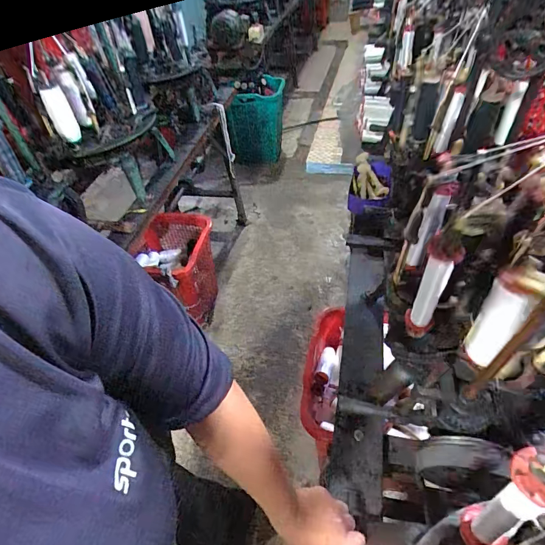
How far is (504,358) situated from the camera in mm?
446

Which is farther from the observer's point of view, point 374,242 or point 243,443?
point 374,242

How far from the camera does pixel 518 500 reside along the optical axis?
30.3 centimetres

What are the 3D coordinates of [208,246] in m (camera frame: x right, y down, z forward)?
(-0.265, -0.107, 1.541)

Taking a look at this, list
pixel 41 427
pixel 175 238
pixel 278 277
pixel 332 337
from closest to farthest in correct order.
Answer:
pixel 41 427 → pixel 332 337 → pixel 175 238 → pixel 278 277

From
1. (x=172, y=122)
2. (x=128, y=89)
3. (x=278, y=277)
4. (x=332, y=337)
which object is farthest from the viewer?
(x=278, y=277)

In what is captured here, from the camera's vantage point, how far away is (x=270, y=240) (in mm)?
2039

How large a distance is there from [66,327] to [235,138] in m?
2.214

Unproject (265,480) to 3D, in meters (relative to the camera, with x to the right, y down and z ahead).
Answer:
(-0.008, 0.252, 0.452)

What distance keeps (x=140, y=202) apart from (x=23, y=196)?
933 mm

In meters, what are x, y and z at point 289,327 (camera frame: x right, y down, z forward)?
(0.076, 0.242, 1.639)

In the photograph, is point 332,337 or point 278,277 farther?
point 278,277

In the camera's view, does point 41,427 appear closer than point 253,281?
Yes

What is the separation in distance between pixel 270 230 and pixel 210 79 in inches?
32.39

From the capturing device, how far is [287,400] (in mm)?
1397

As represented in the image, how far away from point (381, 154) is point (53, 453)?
126.7 centimetres

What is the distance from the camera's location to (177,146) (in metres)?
1.461

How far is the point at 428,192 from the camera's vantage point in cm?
51.6

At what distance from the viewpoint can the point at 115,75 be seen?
993mm

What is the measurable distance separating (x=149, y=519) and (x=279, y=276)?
62.68 inches

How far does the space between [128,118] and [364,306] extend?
0.828 metres

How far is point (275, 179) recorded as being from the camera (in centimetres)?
230.7

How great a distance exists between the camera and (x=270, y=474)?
0.454m
